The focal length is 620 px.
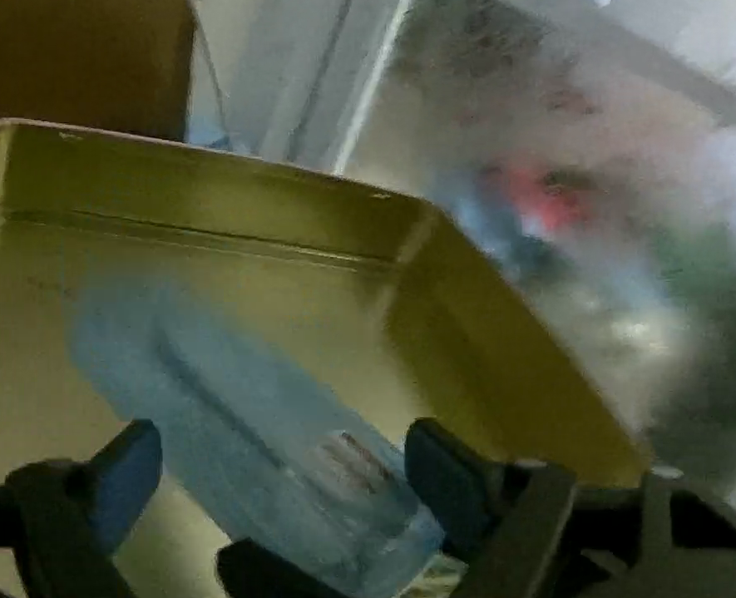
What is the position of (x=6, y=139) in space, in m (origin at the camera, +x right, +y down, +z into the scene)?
(-0.192, -0.086, 0.284)

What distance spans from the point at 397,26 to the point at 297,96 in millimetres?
114

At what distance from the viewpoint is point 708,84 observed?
382 mm

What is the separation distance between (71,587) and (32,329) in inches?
9.43

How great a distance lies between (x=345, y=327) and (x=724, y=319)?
288 mm

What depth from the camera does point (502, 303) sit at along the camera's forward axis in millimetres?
369

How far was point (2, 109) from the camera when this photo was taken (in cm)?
33.4

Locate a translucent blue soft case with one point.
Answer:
[244, 407]

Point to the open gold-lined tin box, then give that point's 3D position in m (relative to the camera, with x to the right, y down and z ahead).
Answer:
(195, 208), at (-0.106, -0.056, 0.370)

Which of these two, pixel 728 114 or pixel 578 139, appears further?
pixel 578 139

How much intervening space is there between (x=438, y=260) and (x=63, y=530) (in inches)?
14.43

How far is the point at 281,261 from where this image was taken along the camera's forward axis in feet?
1.34

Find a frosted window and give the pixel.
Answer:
(652, 91)

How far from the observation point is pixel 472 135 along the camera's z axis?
508 mm

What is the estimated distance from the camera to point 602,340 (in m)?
0.48

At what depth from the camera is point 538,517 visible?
8.4 centimetres

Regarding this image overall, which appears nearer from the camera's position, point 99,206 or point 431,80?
point 99,206

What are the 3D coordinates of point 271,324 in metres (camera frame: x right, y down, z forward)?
(-0.054, 0.015, 0.349)

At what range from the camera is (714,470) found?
435 millimetres

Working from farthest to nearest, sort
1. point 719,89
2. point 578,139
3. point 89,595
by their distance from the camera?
point 578,139, point 719,89, point 89,595
